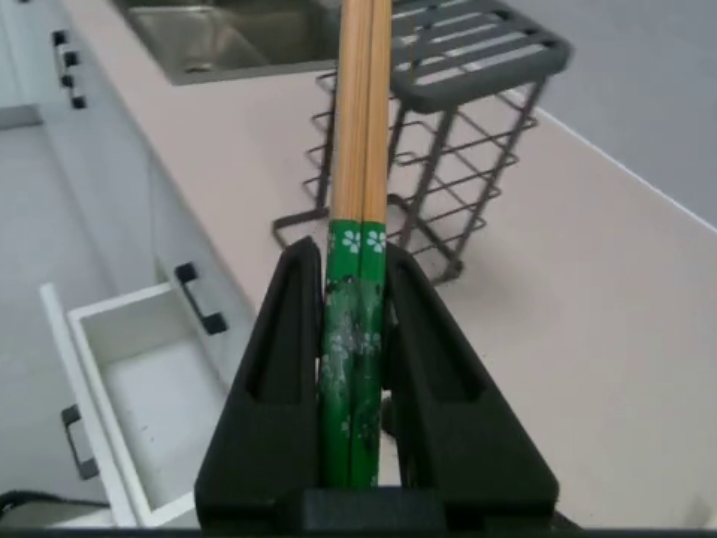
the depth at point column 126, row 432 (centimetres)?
The camera is 68.7 cm from point column 126, row 432.
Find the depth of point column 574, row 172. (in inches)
26.3 in from the camera.
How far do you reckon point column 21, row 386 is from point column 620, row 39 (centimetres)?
They're about 130.7 cm apart.
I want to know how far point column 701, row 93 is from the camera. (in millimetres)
Point column 701, row 93 sits about 664 mm away.
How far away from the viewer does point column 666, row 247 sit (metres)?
Approximately 0.603 m.
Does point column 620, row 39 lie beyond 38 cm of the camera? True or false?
true
